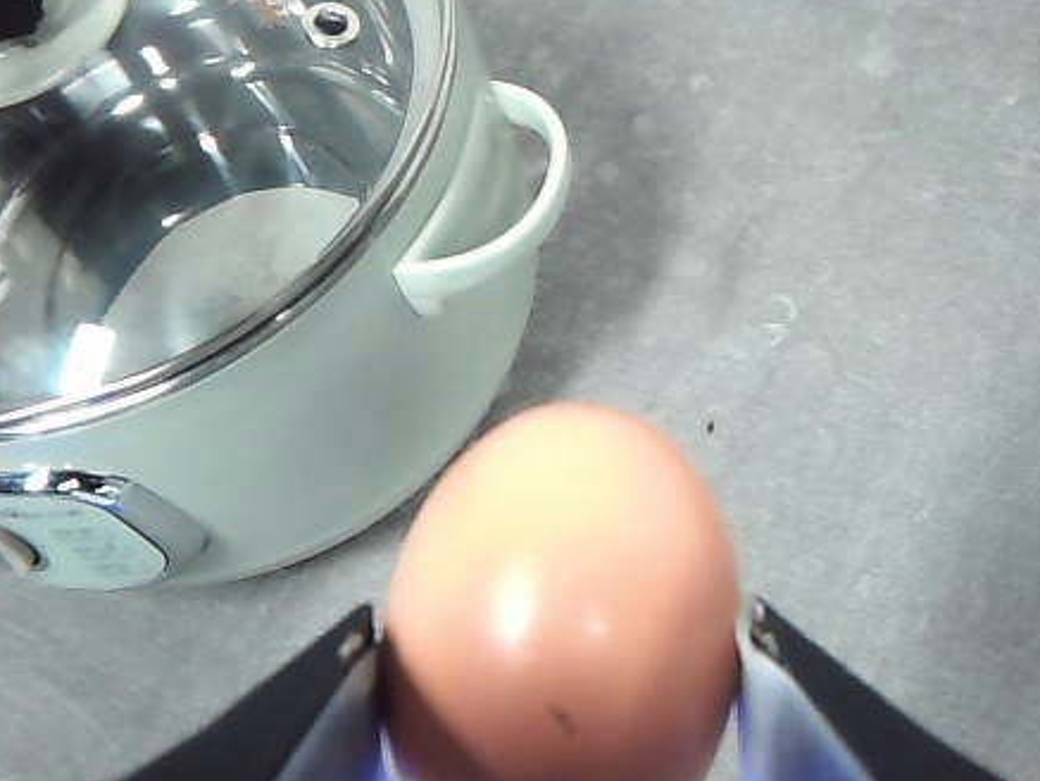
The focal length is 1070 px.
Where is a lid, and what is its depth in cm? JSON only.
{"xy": [44, 227], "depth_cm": 42.8}
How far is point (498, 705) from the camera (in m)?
0.106
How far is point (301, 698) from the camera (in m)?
0.102
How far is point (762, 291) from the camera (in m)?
0.417
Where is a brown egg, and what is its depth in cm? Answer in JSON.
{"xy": [560, 679], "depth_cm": 10.6}
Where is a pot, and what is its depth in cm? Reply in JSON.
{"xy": [158, 279], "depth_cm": 43.0}
